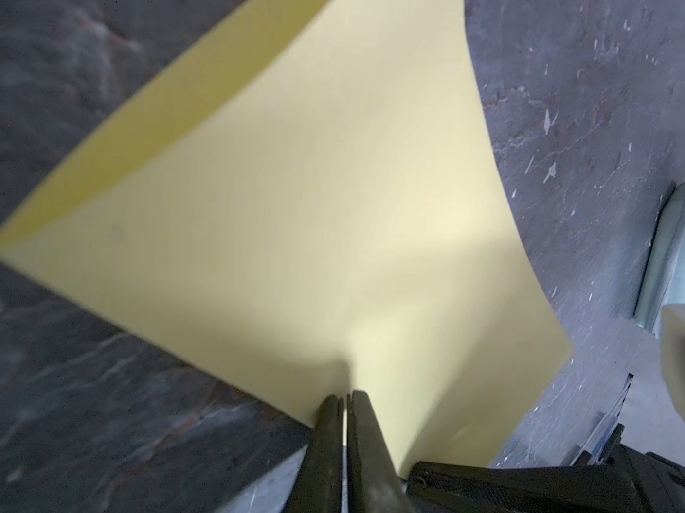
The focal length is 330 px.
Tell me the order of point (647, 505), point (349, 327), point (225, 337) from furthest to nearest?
point (647, 505)
point (349, 327)
point (225, 337)

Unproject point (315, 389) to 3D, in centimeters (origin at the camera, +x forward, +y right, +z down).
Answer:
(9.1, -0.7, 3.3)

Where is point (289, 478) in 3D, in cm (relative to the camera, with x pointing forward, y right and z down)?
(9.8, -1.5, 5.9)

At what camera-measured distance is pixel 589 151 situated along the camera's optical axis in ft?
0.531

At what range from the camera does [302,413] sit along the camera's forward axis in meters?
0.091

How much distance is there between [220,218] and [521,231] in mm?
129

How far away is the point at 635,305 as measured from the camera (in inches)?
15.53

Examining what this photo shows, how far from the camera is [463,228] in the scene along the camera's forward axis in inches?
4.33

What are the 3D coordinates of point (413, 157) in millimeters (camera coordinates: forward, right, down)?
(84, 19, -25)

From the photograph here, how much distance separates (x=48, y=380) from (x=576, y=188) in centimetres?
20.9

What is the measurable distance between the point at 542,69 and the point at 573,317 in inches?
7.29

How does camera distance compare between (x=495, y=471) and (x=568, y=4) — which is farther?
(x=495, y=471)

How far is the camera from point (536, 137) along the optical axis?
12.4cm

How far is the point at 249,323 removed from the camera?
72mm

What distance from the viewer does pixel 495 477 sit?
5.24 inches

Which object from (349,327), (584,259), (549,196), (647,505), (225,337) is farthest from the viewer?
(584,259)

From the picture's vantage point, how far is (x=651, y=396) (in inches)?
22.90

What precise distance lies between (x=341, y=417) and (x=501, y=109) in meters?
0.100

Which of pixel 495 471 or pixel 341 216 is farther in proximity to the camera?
pixel 495 471

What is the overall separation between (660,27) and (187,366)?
0.273 meters

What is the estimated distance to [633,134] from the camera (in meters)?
0.197

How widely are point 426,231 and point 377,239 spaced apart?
0.064 feet

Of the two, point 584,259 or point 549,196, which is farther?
point 584,259
